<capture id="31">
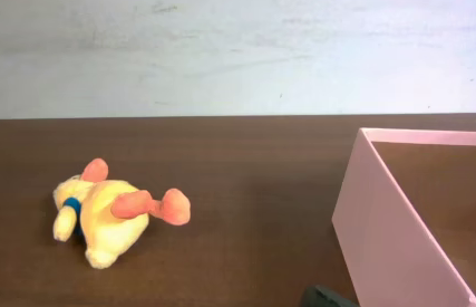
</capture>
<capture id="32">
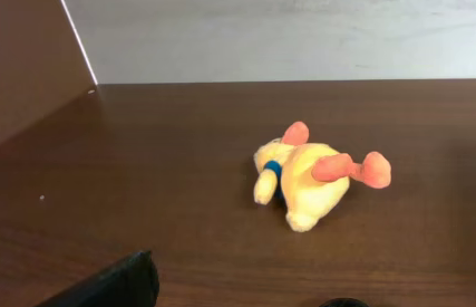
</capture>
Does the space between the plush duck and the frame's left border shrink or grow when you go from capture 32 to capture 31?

shrink

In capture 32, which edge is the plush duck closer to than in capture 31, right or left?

right

